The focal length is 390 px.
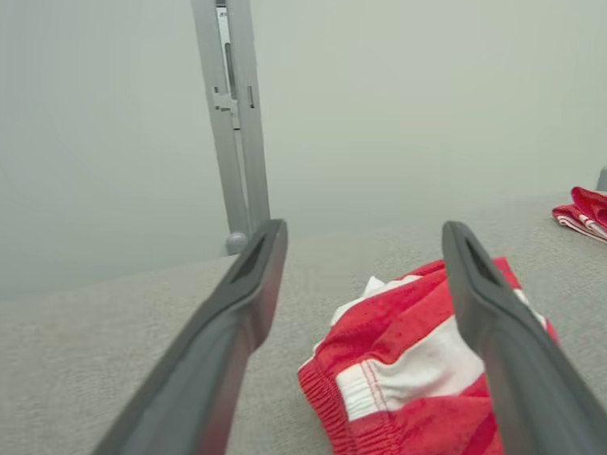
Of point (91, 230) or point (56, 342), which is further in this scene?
point (91, 230)

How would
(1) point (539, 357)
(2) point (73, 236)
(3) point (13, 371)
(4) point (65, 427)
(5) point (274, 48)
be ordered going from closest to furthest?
(1) point (539, 357) < (4) point (65, 427) < (3) point (13, 371) < (5) point (274, 48) < (2) point (73, 236)

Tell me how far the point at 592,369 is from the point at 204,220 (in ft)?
2.057

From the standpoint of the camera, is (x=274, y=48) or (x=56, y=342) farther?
(x=274, y=48)

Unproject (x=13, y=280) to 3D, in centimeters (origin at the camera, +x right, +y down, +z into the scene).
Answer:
(-47.8, 8.7, 68.9)

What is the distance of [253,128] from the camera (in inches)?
26.79

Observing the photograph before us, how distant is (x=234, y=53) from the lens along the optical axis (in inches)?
24.38

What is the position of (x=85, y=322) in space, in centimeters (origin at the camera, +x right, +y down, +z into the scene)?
(-18.4, 8.0, 35.1)

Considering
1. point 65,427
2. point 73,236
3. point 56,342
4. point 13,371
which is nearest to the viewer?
point 65,427

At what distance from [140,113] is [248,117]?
16.7 centimetres

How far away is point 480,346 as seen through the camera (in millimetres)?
80

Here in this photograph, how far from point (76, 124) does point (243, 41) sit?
282mm

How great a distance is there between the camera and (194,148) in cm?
67.2

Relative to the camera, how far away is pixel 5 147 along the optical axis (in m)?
0.597

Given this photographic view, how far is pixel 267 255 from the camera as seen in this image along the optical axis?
0.307 feet

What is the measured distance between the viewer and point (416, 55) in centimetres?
69.6

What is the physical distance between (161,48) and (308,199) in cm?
35.5

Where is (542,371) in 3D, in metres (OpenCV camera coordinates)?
(0.041, 0.025, 0.062)

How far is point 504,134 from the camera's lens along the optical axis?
32.96 inches

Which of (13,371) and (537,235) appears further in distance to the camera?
(537,235)

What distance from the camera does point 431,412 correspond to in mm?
167

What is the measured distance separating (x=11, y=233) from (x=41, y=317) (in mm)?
378

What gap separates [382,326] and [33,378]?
0.841 ft
